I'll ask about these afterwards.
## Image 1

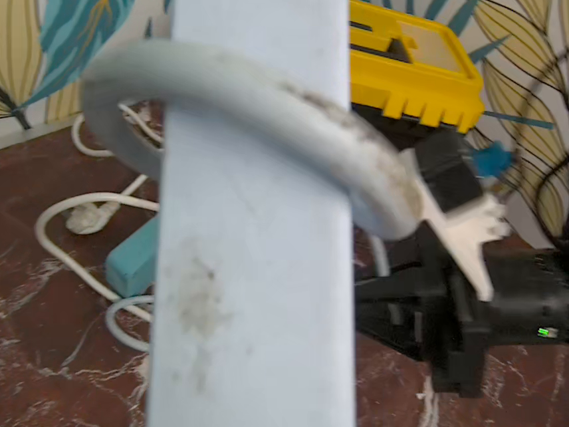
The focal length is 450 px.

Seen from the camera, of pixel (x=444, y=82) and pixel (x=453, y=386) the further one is pixel (x=444, y=82).
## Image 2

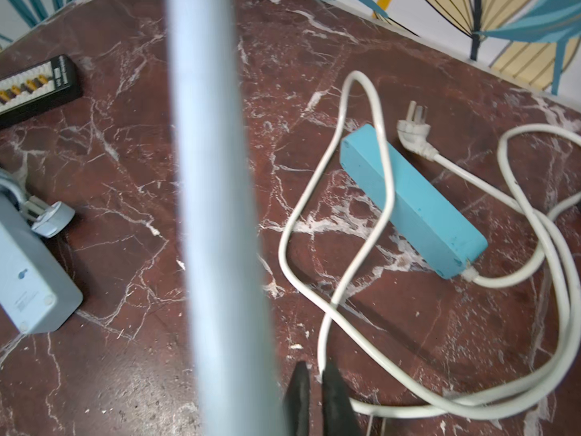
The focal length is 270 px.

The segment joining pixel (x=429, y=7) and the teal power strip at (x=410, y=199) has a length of 30.1 cm.
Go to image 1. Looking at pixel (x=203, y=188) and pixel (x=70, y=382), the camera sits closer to pixel (x=203, y=188).
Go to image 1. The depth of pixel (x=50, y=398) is 36.7 cm.
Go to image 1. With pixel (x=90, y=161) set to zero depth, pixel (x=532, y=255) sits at -23.1 cm.
